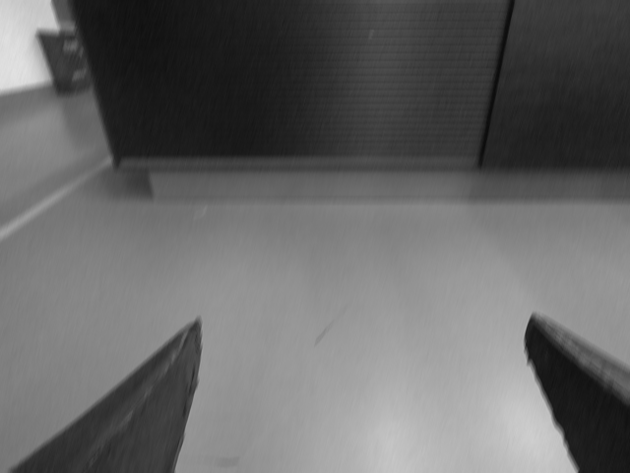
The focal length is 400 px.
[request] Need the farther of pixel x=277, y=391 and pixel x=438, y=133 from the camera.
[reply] Pixel x=438, y=133
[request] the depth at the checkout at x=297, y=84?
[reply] Approximately 128.7 centimeters
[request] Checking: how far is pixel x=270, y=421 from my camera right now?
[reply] Approximately 75.3 centimeters
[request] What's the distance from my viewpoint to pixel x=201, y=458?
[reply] Approximately 68.8 centimeters
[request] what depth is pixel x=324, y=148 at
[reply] Approximately 138.8 centimeters
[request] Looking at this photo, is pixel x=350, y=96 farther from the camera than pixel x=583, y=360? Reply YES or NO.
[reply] YES
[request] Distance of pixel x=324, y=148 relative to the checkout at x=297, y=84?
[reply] Approximately 22.9 centimeters
